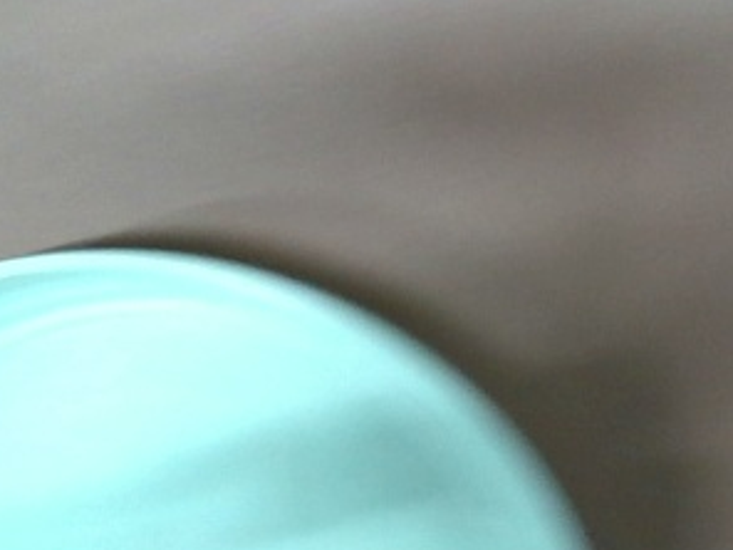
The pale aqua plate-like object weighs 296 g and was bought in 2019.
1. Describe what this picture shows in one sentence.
A blurry close-up shows part of a round, pale aqua, plate-like object on a grey-brown surface.
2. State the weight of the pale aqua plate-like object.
296 g
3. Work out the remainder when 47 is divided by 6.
The remainder is 5.
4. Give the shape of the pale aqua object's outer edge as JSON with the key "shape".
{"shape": "round"}
5. depth from camera for the pale mint-green plate at (80, 469)
Answer in a sentence.
It's 9.1 inches away.
6. Need depth of point (132, 397) from the camera. Answer in a sentence.
Point (132, 397) sits about 8.7 inches away.
7. Camera distance of point (429, 97)? Answer in a sentence.
Its depth is about 7.9 inches.
